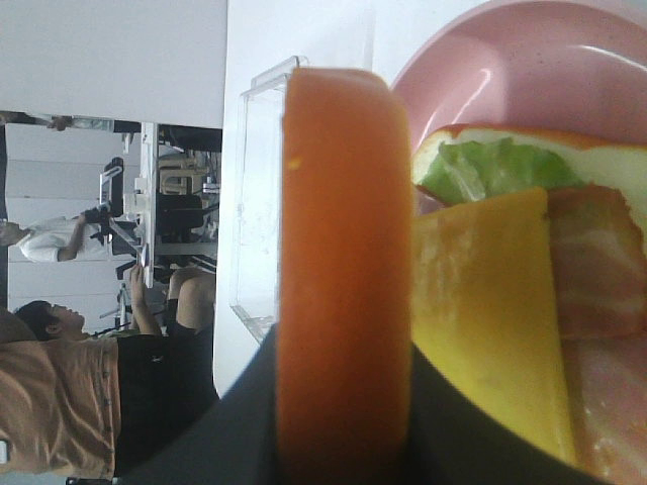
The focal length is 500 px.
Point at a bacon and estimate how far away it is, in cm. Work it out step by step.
Pixel: (596, 239)
Opposite edges: (591, 185), (606, 335)
Size in pixels = sqrt((606 - 591)**2 + (335 - 185)**2) = 151 px
Actual size ~ 4.1 cm
Distance from the camera = focal length * actual size / size in pixels = 500 * 4.1 / 151 = 13.6 cm
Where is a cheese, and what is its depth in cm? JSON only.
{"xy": [483, 325], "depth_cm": 17.0}
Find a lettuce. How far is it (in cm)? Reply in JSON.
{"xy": [470, 171], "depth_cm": 18.6}
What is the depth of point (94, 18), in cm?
63.9
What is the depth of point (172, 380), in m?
1.358
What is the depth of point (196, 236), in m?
2.648
